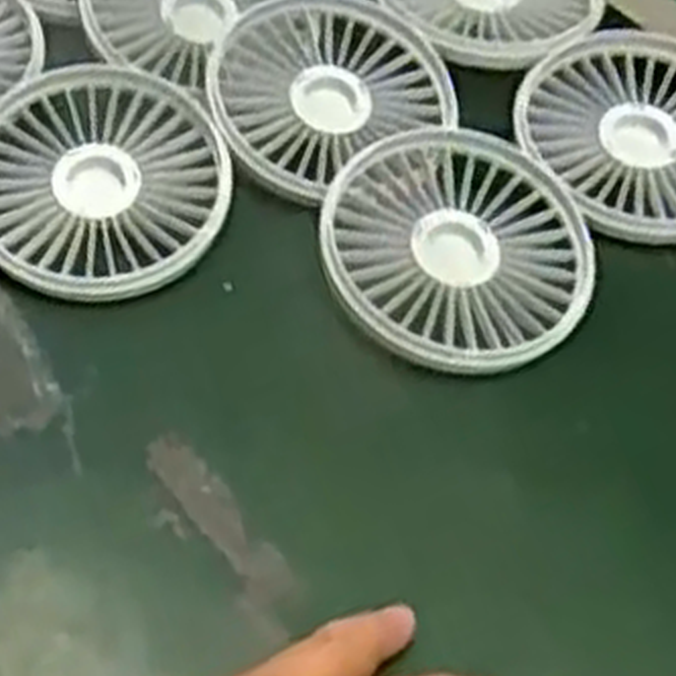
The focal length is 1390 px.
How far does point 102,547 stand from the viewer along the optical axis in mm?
385

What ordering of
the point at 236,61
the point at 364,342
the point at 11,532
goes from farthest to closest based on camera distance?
the point at 236,61, the point at 364,342, the point at 11,532

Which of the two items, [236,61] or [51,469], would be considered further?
[236,61]

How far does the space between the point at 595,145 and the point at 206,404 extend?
0.171 meters

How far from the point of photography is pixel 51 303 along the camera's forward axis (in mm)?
429

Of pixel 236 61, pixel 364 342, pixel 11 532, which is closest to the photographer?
pixel 11 532

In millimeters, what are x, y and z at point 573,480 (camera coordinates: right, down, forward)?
(68, 41, 410)

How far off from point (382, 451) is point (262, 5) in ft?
0.577

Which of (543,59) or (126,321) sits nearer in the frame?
(126,321)

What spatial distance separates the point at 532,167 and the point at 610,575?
0.143 metres

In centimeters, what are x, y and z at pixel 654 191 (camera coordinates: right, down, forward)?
(10.5, -4.9, 47.2)

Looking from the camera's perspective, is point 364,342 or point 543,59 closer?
point 364,342

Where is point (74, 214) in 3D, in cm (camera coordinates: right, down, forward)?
(-8.6, -4.0, 44.5)

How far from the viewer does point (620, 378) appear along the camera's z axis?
431 mm

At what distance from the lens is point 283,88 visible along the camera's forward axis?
1.577ft

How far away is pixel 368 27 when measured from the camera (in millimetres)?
497

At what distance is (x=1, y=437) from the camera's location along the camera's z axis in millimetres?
400

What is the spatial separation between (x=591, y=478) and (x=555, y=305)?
0.194 feet

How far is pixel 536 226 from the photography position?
455mm

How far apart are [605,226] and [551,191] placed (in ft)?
0.069

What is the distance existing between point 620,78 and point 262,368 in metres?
0.181

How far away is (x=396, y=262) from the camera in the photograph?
441 millimetres

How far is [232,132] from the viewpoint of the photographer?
0.463 meters
